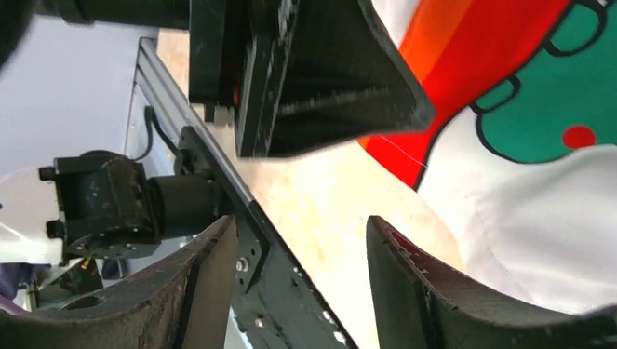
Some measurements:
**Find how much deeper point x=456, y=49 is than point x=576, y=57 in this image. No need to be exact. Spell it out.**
four centimetres

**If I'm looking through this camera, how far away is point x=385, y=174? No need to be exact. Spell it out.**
twenty-five centimetres

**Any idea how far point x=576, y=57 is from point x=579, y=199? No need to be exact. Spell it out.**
five centimetres

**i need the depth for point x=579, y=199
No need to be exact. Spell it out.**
fifteen centimetres

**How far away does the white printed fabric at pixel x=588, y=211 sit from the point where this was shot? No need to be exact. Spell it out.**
fourteen centimetres

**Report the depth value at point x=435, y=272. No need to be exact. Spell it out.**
nine centimetres

